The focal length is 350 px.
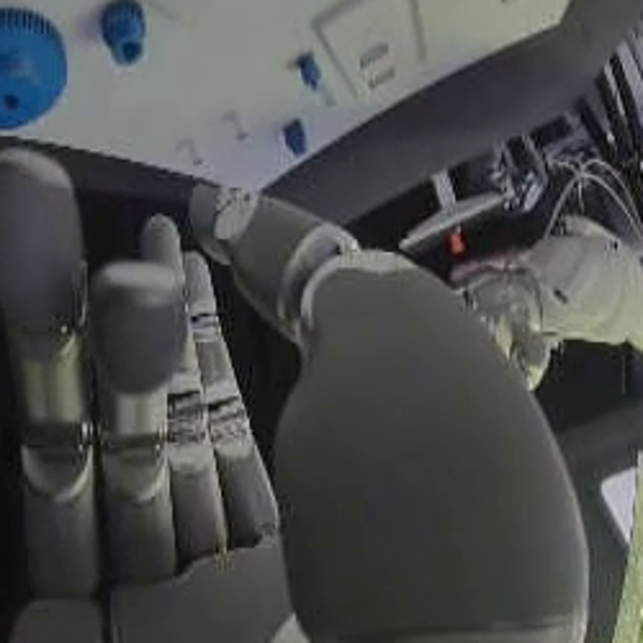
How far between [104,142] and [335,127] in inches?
9.04

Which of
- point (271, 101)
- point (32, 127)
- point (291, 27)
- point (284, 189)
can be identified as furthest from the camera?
point (284, 189)

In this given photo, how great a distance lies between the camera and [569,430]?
2202mm

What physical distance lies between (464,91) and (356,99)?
15.4 cm

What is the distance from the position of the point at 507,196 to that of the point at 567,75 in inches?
48.39

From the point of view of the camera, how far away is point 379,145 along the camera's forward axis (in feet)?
1.43

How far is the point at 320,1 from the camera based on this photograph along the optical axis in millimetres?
180

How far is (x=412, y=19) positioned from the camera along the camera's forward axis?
0.702 feet

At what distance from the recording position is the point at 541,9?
0.23 meters

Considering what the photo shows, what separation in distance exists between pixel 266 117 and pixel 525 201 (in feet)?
4.91

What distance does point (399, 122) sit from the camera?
0.39m

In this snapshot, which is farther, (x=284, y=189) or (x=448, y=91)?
(x=284, y=189)

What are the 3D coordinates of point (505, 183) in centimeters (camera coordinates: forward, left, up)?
(151.3, -89.3, 53.4)

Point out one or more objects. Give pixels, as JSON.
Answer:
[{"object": "blue gear", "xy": [6, 68]}]

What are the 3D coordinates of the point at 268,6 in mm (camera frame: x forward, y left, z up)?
(168, 27, 146)

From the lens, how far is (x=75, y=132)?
0.18 m

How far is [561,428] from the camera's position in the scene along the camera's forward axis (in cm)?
223.0

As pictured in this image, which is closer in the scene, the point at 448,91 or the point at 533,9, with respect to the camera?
the point at 533,9
